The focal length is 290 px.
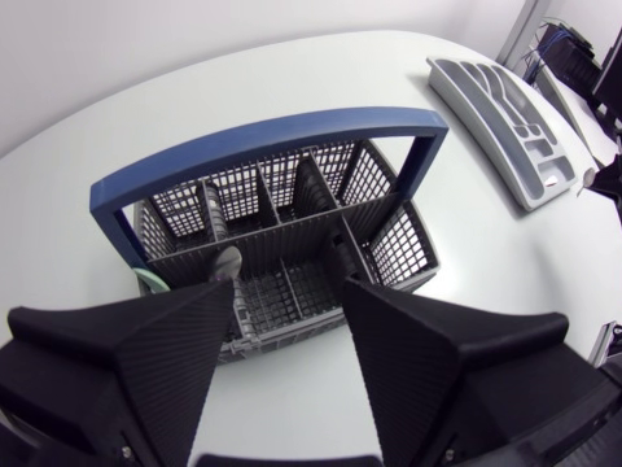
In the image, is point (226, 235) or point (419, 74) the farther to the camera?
point (419, 74)

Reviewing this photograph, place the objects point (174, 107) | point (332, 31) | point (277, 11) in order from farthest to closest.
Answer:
1. point (332, 31)
2. point (277, 11)
3. point (174, 107)

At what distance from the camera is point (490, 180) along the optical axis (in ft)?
1.419

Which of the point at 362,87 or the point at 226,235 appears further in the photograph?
the point at 362,87

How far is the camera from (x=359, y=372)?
11.22 inches

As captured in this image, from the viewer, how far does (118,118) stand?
1.278 ft

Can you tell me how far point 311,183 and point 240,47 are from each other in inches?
17.54

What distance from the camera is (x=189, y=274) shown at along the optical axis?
0.716 ft

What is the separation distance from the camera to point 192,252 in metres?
0.197

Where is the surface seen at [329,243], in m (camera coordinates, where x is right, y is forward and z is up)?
(0.017, 0.261, -0.009)

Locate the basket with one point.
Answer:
[274, 222]

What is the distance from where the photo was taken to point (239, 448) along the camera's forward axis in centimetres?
23.4

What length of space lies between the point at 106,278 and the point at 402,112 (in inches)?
13.60

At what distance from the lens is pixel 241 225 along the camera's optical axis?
12.40 inches

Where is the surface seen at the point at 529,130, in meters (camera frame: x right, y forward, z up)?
(0.460, 0.458, 0.200)

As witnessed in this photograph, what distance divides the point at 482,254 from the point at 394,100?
31.1 cm

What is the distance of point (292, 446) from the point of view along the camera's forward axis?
9.53 inches

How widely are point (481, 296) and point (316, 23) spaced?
0.638 meters
